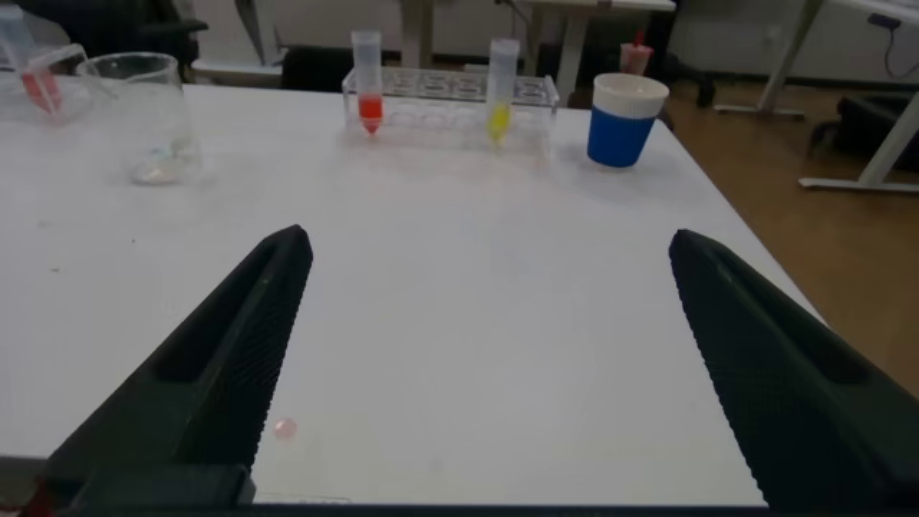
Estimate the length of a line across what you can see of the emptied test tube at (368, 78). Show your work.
True span ≈ 11.5 cm
Edge pixels: (365, 30), (373, 133)
Span in the image = √((373 − 365)² + (133 − 30)²) = 103 px
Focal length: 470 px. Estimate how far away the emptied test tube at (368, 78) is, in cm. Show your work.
Distance = focal length × true span ÷ span in the image = 470 × 11.5 ÷ 103 = 52.5 cm
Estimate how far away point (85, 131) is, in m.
0.543
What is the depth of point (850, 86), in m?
3.293
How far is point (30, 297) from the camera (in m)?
0.336
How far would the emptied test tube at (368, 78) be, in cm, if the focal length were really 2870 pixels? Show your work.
Distance = focal length × true span ÷ span in the image = 2870 × 11.5 ÷ 103 = 320.4 cm
